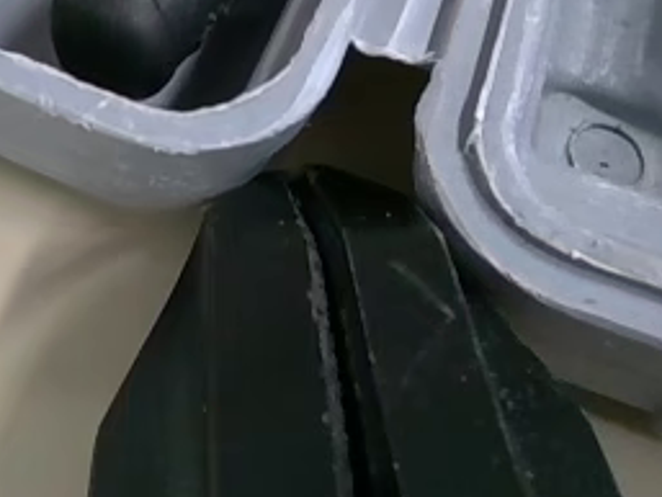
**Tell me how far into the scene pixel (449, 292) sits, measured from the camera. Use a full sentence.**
The estimated depth of pixel (449, 292) from the camera is 7.1 cm.

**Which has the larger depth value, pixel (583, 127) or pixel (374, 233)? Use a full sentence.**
Measured from the camera, the farther of pixel (583, 127) and pixel (374, 233) is pixel (583, 127).

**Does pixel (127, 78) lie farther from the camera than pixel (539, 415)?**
Yes

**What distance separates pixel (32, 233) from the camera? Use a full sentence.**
Pixel (32, 233) sits 9.4 cm from the camera.

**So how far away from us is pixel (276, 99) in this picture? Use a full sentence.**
Pixel (276, 99) sits 7.6 cm from the camera.

